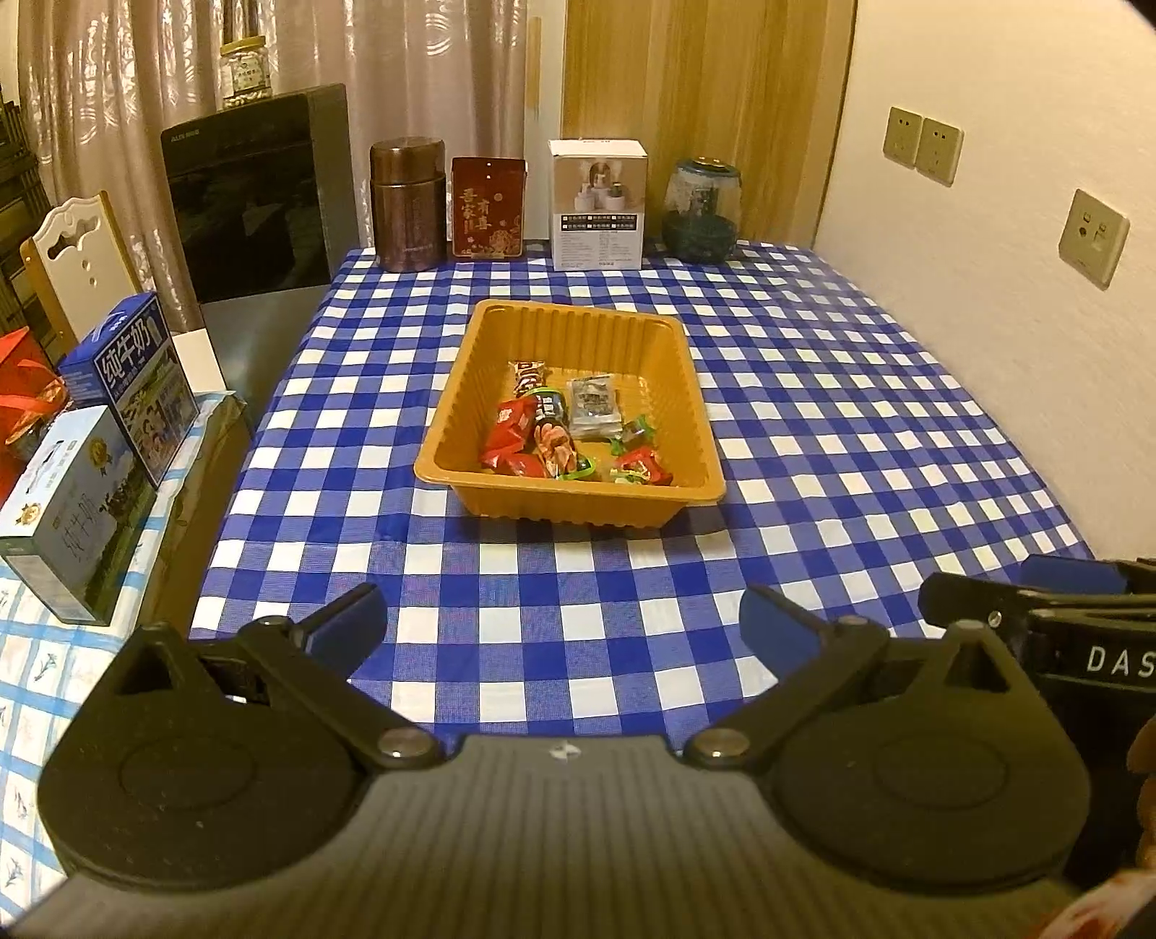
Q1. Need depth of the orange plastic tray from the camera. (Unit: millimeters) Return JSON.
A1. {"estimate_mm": 567}

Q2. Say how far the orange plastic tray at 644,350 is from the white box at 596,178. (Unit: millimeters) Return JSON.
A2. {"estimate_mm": 302}

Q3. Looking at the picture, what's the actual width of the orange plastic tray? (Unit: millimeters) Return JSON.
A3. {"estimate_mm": 215}

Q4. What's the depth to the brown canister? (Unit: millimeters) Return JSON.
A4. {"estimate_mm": 661}

